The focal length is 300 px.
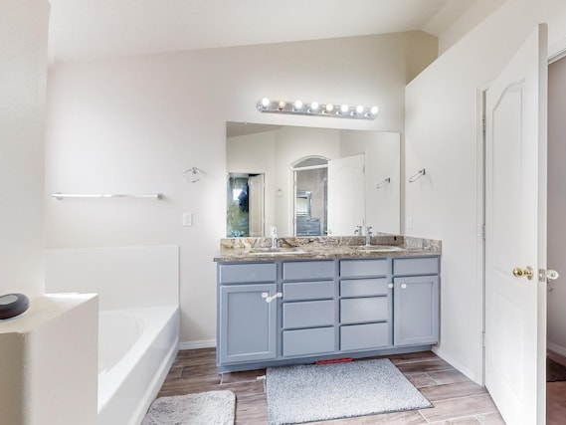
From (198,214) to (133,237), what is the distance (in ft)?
1.84

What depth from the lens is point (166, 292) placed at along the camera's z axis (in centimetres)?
259

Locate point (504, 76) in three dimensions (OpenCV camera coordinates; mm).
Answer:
(1249, -767, 1632)

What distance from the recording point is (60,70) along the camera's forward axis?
2.47 meters

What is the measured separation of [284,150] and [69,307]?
2247mm

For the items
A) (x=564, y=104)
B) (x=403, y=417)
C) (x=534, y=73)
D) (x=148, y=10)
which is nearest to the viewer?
(x=534, y=73)

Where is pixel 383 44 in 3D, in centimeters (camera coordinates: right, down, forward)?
(99, -166, 291)

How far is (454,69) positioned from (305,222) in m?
1.73

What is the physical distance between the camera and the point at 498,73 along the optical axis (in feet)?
6.09

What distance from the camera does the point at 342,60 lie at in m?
2.84

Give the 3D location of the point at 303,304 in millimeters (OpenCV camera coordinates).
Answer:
(159, 684, 2228)

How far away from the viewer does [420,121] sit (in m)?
2.67

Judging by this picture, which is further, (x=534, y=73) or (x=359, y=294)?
(x=359, y=294)

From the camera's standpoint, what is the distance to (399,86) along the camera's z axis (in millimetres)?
2929

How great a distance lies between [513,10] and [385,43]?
129 centimetres

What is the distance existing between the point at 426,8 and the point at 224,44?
5.86 ft

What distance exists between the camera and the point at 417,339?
7.84 ft

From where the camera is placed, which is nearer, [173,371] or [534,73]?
[534,73]

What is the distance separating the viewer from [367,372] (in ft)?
7.13

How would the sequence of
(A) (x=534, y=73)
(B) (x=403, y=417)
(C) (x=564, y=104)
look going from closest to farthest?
(A) (x=534, y=73) → (B) (x=403, y=417) → (C) (x=564, y=104)

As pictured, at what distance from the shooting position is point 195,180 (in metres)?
2.62

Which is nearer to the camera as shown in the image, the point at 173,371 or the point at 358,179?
the point at 173,371

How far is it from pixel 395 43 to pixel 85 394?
11.3ft
